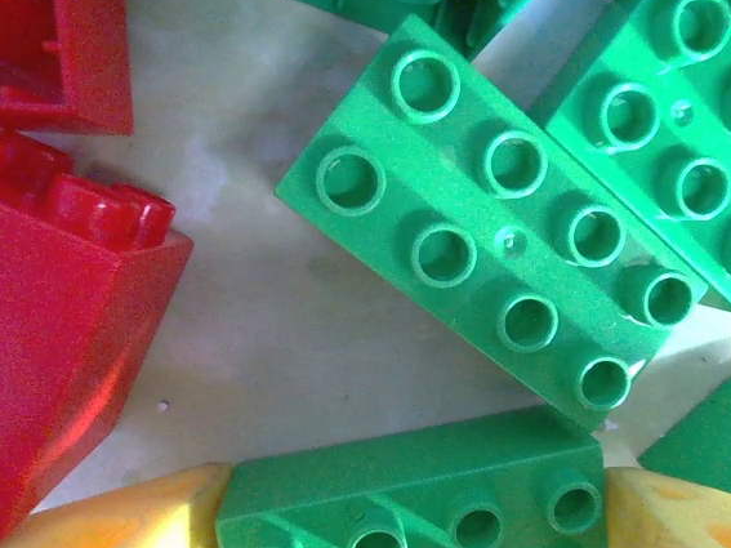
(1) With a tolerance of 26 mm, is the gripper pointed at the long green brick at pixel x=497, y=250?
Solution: No
